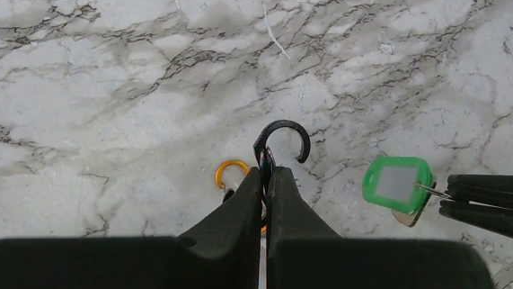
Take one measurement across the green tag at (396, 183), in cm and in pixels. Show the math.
Physical size ~ 2.1 cm
Opposite edges: (389, 207), (406, 157)
Size in the image = sqrt((406 - 389)**2 + (207 - 157)**2) = 53 px
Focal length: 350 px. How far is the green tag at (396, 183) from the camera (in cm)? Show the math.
Depth = focal length * physical size / size in the image = 350 * 2.1 / 53 = 13.9 cm
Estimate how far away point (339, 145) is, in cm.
24.3
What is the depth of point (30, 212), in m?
0.208
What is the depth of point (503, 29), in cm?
27.0
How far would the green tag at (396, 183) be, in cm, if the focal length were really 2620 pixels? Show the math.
Depth = focal length * physical size / size in the image = 2620 * 2.1 / 53 = 103.8 cm
